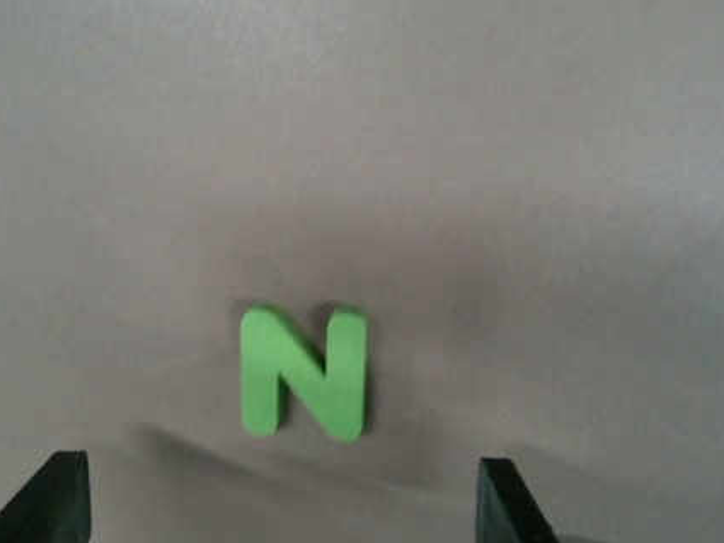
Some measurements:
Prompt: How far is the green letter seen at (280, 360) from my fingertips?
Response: 3.4 cm.

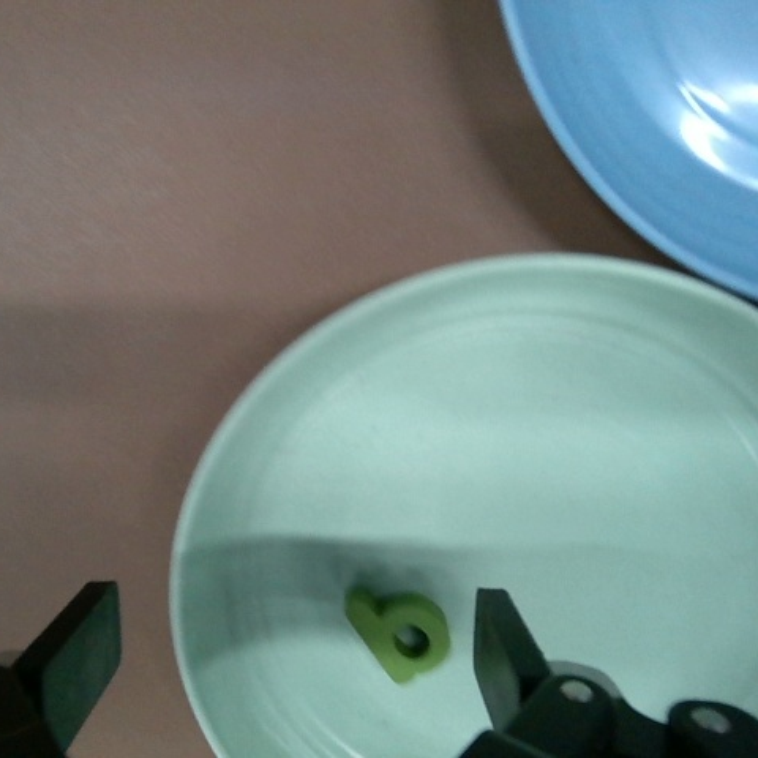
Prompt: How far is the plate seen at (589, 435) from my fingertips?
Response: 9.7 cm.

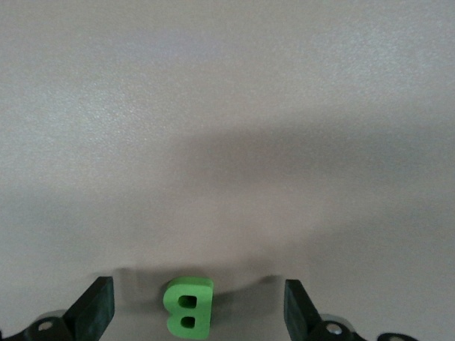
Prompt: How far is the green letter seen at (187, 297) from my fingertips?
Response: 1.2 cm.

